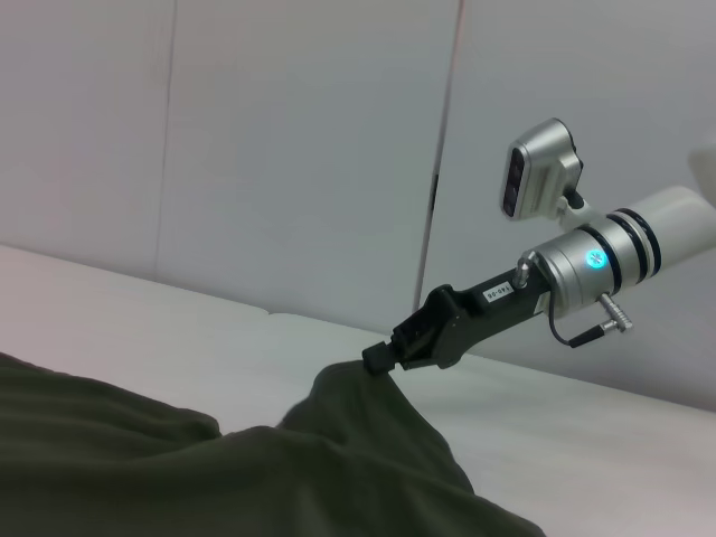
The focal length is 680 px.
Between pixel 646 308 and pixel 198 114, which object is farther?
pixel 198 114

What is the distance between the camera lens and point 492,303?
1.740 feet

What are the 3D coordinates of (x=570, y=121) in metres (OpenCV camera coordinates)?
(0.241, -0.167, 0.755)

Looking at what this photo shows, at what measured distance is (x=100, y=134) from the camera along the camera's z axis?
0.98 meters

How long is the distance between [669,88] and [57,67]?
0.81m

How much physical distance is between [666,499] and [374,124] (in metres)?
0.53

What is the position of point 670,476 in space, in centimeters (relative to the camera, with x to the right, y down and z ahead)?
(24.8, 15.8, 53.4)

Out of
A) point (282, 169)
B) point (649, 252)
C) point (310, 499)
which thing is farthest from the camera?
point (282, 169)

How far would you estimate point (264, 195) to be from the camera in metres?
0.91

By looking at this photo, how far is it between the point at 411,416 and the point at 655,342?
38.1 centimetres

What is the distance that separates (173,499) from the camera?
38.3 centimetres

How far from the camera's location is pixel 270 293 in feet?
3.03

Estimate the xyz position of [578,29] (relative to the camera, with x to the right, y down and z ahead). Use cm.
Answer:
(24.8, -26.5, 74.8)

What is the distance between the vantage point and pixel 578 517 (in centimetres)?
44.9

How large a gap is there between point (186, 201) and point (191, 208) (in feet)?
0.04

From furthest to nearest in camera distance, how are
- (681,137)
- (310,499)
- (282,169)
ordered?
(282,169)
(681,137)
(310,499)

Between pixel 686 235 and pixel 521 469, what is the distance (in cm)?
22.3

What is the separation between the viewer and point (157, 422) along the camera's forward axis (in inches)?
17.35

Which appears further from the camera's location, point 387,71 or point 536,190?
point 387,71

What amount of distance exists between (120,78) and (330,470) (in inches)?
29.02

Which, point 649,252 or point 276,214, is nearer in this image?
point 649,252

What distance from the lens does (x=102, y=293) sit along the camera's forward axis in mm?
864

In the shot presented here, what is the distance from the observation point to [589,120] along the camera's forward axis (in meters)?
0.75
